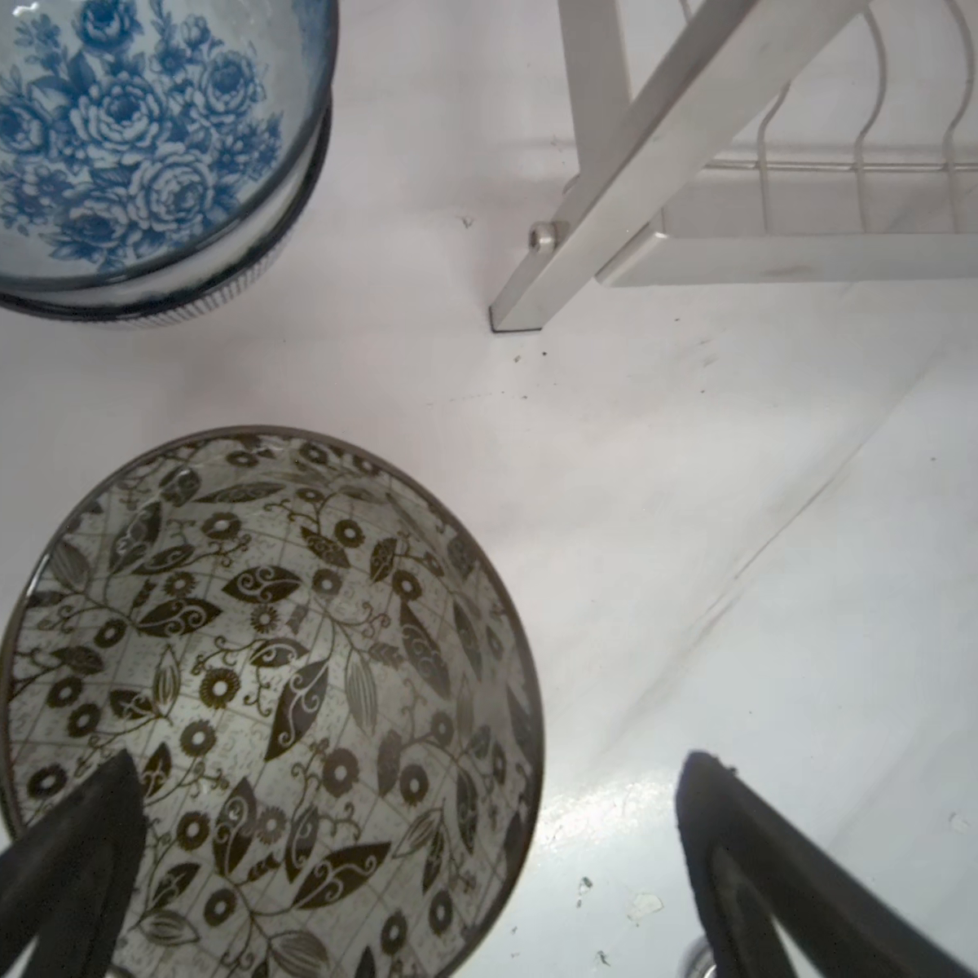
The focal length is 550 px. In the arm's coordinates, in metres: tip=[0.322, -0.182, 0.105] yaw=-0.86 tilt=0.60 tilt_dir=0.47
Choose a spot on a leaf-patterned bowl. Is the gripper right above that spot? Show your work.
Leaf-patterned bowl: at (265, 626)
Going straight down, the gripper lands at: (379, 696)
Offset right in the picture ≈ -0.032 m
Offset up in the picture ≈ 0.017 m
Picture right, in the arm's axes = (cos(yaw), sin(yaw)) = (cos(-0.86), sin(-0.86)) = (0.652, -0.758)
Picture up, in the arm's axes = (-sin(yaw), cos(yaw)) = (0.758, 0.652)
Move = offset right * picture right + offset up * picture up = -0.032 * (0.652, -0.758) + 0.017 * (0.758, 0.652) = (-0.008, 0.035) m
Target = tip + move = (0.322, -0.182) + (-0.008, 0.035) = (0.314, -0.147) m
Distance to move = sqrt((-0.008)^2 + 0.035^2) = 0.036 m
Lined up (within 0.02 m)? 0.036 >= 0.02, so no
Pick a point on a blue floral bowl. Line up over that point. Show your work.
Blue floral bowl: at (41, 144)
Going straight down, the gripper lands at: (379, 696)
Offset right in the picture ≈ -0.095 m
Offset up in the picture ≈ 0.143 m
Picture right, in the arm's axes = (cos(yaw), sin(yaw)) = (cos(-0.86), sin(-0.86)) = (0.652, -0.758)
Picture up, in the arm's axes = (-sin(yaw), cos(yaw)) = (0.758, 0.652)
Move = offset right * picture right + offset up * picture up = -0.095 * (0.652, -0.758) + 0.143 * (0.758, 0.652) = (0.046, 0.165) m
Target = tip + move = (0.322, -0.182) + (0.046, 0.165) = (0.368, -0.017) m
Distance to move = sqrt(0.046^2 + 0.165^2) = 0.171 m
Lined up before moving (within 0.02 m)? 0.171 >= 0.02, so no
